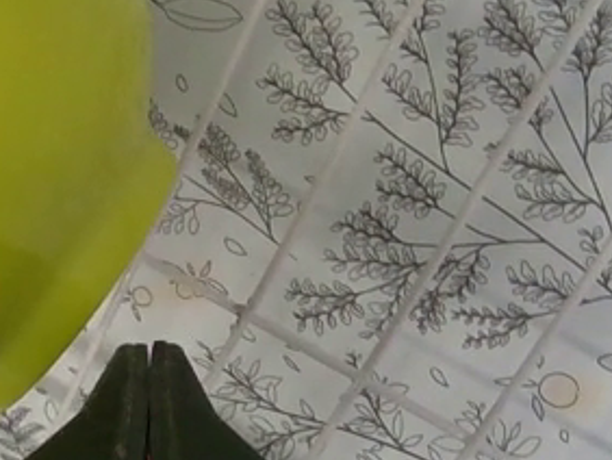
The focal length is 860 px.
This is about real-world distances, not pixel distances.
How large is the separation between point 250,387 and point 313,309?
0.094 ft

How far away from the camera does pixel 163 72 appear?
0.220m

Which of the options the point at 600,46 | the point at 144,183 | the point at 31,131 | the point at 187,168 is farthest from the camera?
the point at 187,168

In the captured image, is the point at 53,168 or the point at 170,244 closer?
the point at 53,168

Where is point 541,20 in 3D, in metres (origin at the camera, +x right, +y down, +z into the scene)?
(0.051, -0.047, 0.202)

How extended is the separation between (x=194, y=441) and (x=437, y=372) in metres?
0.135

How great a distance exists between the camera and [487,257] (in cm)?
21.4

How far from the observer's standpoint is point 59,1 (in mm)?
96

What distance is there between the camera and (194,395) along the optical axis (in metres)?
0.113

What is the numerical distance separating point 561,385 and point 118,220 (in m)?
0.141

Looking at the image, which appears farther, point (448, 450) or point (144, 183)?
point (448, 450)

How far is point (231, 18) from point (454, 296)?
88mm

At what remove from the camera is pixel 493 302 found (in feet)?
0.710

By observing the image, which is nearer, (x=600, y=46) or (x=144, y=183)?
(x=144, y=183)

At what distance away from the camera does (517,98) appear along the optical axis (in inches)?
8.13

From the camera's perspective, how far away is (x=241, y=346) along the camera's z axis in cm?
23.0

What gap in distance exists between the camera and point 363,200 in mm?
217

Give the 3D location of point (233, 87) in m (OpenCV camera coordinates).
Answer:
(-0.019, -0.036, 0.217)

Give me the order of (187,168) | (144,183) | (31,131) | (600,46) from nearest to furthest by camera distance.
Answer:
(31,131) → (144,183) → (600,46) → (187,168)

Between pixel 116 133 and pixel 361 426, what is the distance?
0.142 metres

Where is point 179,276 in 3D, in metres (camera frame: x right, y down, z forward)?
(-0.035, 0.013, 0.230)

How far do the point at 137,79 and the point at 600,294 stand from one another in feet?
0.453

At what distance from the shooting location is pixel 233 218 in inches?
8.81
